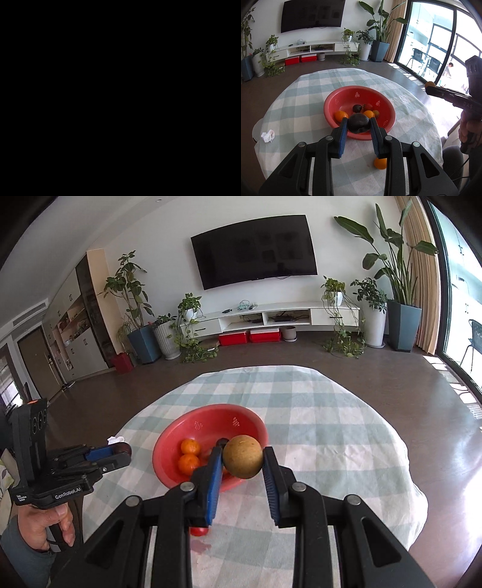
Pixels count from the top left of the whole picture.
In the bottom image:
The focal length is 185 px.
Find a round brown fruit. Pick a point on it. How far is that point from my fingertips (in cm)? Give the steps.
Where the fingertips would meet: at (243, 456), depth: about 12.9 cm
Round brown fruit: at (242, 461), depth: about 10.8 cm
Ahead = object depth - fingertip depth = 10.8 - 12.9 = -2.1 cm
Right of the fingertips: about 0.0 cm
Down from the fingertips: about -0.3 cm
Straight-line distance = sqrt(ahead^2 + right^2 + down^2) = sqrt((-2.1)^2 + 0.0^2 + (-0.3)^2) = 2.1 cm
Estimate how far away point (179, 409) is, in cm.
48.0
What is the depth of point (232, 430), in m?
0.362
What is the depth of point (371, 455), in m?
0.259
